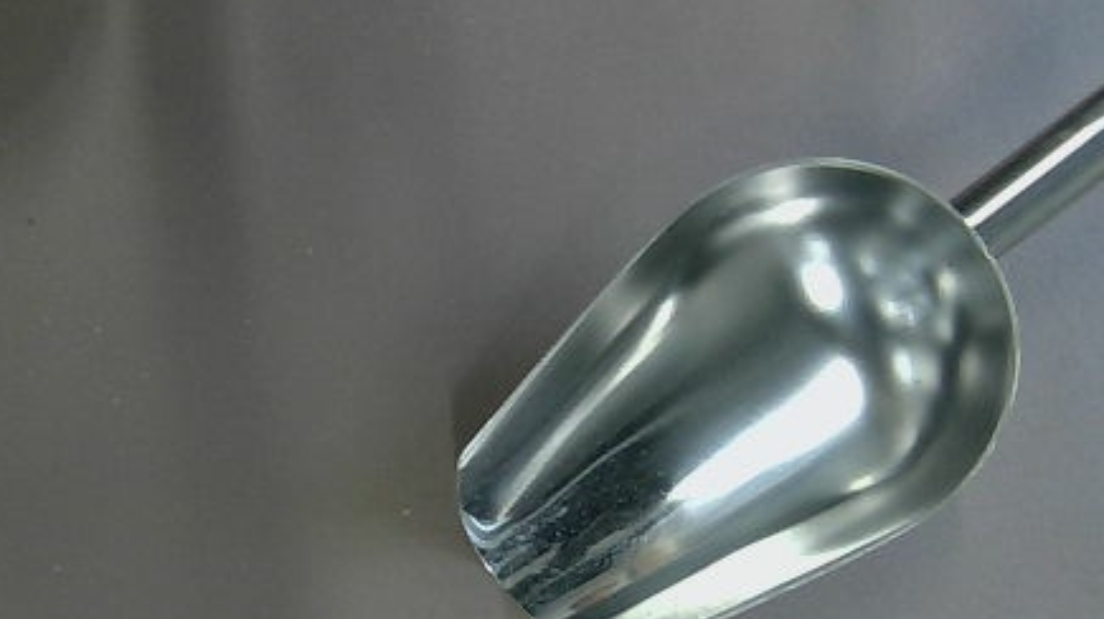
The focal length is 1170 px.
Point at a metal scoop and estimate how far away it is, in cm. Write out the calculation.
Pixel: (757, 424)
Opposite edges: (831, 161), (981, 461)
Size in the image = √((981 - 831)² + (461 - 161)²) = 335 px
Actual size ≈ 8.3 cm
Depth = focal length × actual size / size in the image = 1170 × 8.3 / 335 = 29.0 cm
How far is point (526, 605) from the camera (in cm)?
32.4
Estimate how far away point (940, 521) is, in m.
0.330
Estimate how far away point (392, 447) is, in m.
0.328
